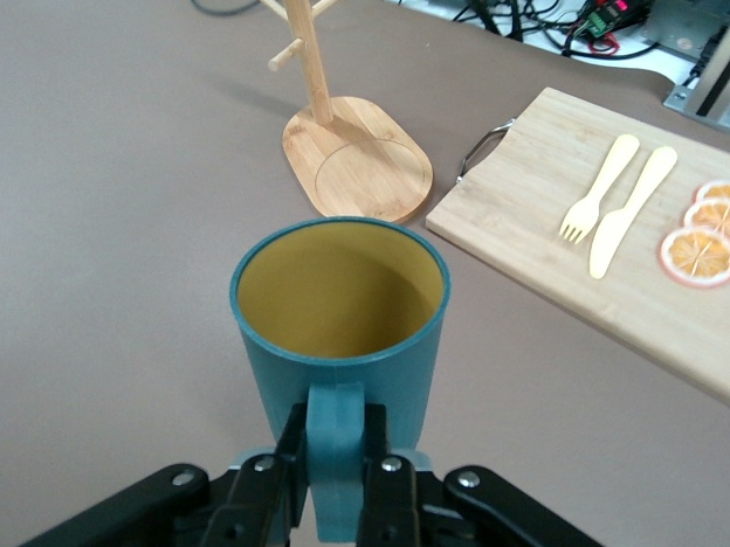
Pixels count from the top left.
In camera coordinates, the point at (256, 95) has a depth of 611 millimetres.
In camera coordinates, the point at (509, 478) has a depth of 334 millimetres.
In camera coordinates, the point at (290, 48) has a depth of 445 millimetres.
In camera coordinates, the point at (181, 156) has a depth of 565 millimetres.
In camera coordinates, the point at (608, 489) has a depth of 322 millimetres.
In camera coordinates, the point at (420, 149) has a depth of 507 millimetres.
